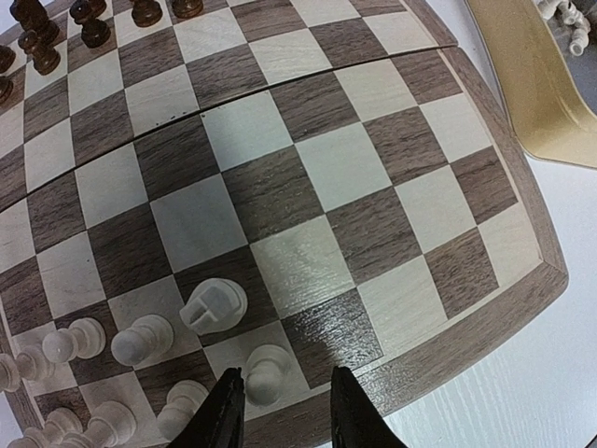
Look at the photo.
Taking the point at [122, 424] as the reference, how far behind it is the point at [508, 371] in depth? Tell me briefly. Roughly 4.2 centimetres.
How far does the camera sit from the point at [512, 180]? Tell me briefly. 12.7 centimetres from the camera.
Estimate depth: the point at [444, 111]. Tell me briefly. The point at [444, 111] sits about 13.1 centimetres away.
what is distance of the point at [96, 287] to the camera
Tell me briefly. Somewhere near 10.9 centimetres.
How far do you reckon the point at [152, 314] is from the point at [444, 111]? Tell me briefly. Straight line: 15.3 centimetres.
depth of the point at [152, 314]
Tell me briefly. Maybe 10.9 centimetres.
